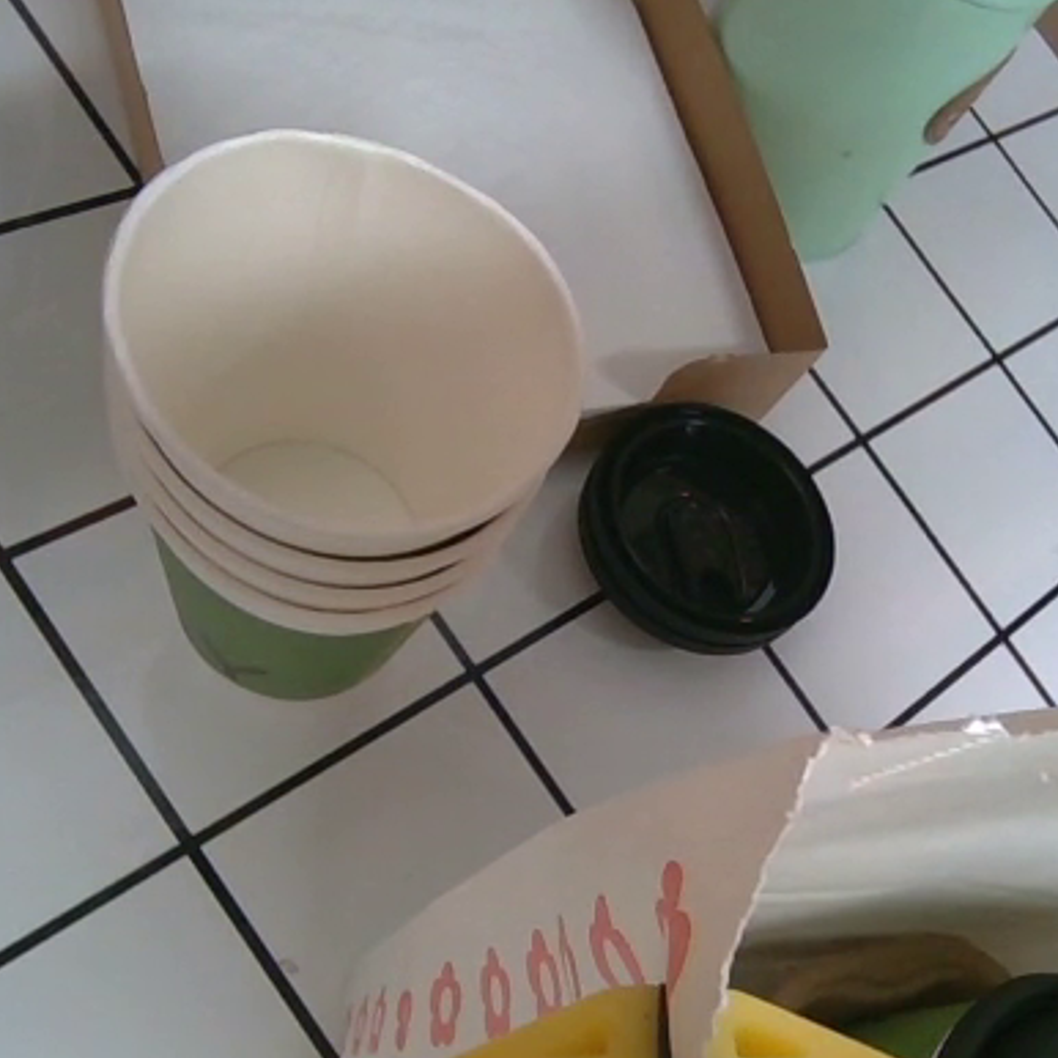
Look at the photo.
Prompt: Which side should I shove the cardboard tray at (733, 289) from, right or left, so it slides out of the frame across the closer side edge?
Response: left

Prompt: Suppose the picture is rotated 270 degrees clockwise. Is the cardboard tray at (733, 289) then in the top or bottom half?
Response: top

